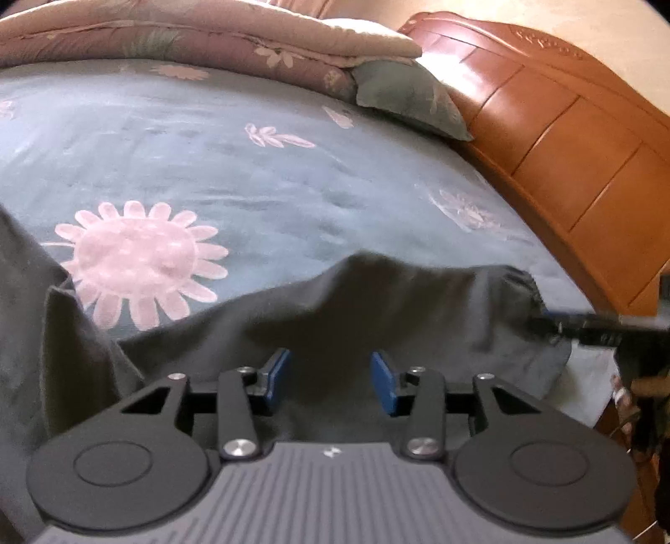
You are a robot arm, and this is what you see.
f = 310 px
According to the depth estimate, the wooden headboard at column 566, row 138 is 64.0cm from the camera.
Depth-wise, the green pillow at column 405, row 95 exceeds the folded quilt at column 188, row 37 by 21.8cm.
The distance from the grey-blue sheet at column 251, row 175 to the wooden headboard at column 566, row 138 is 87.9cm.
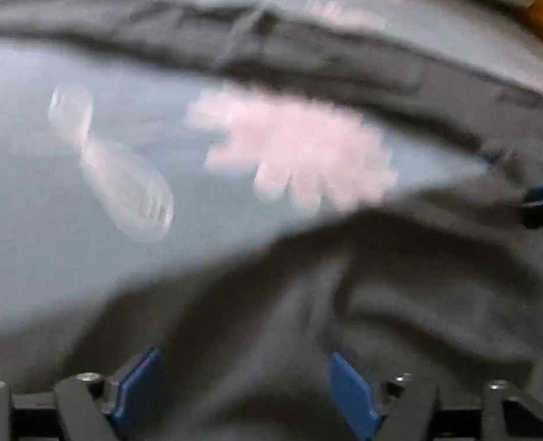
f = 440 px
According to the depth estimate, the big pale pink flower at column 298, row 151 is 29.2cm from the camera.
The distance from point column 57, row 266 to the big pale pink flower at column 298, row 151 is 17.3cm.
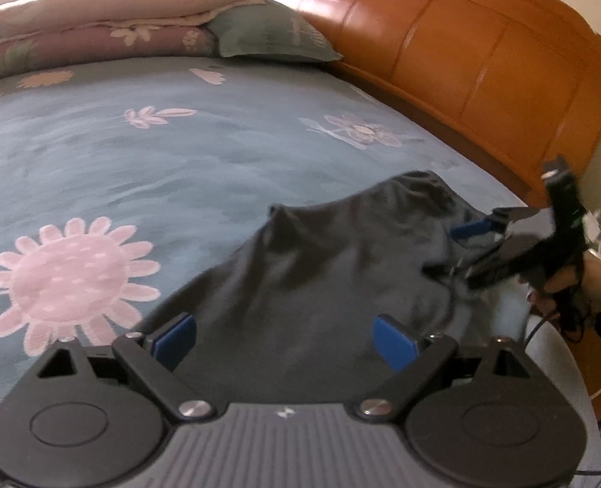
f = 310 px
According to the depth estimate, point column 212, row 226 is 26.2cm from the camera.
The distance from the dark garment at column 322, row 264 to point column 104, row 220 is 19.4cm.
